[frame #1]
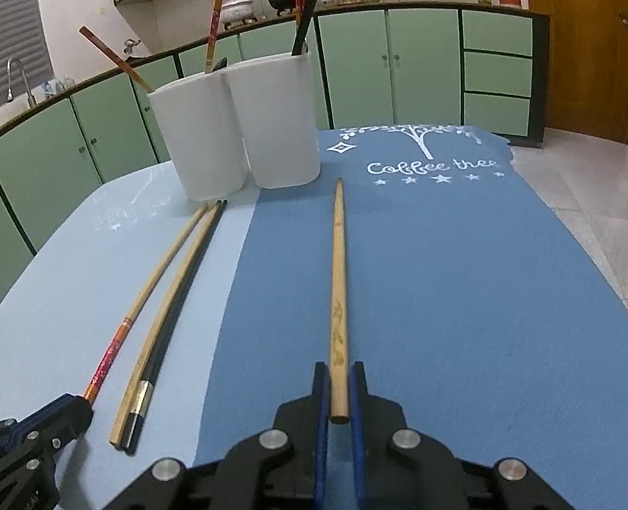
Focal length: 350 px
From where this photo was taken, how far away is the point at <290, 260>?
23 cm.

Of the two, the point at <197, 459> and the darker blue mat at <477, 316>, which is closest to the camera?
The point at <197, 459>.

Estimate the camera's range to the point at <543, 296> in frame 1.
17 cm.

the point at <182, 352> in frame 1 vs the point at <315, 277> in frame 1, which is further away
The point at <315, 277> in frame 1.

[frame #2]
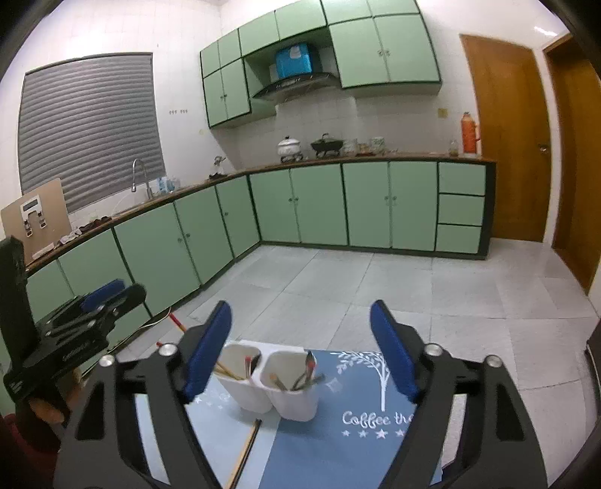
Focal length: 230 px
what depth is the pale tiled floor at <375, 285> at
147 cm.

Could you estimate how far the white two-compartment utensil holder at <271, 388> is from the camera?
26 cm.

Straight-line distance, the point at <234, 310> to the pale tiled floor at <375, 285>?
95 cm.

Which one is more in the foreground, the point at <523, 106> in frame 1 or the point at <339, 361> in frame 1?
The point at <339, 361> in frame 1.

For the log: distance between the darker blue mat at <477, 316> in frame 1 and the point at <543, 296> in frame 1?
5 cm.

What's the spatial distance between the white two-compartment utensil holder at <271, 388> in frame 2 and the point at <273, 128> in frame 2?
260 cm.

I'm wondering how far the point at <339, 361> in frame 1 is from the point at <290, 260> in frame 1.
11 cm.

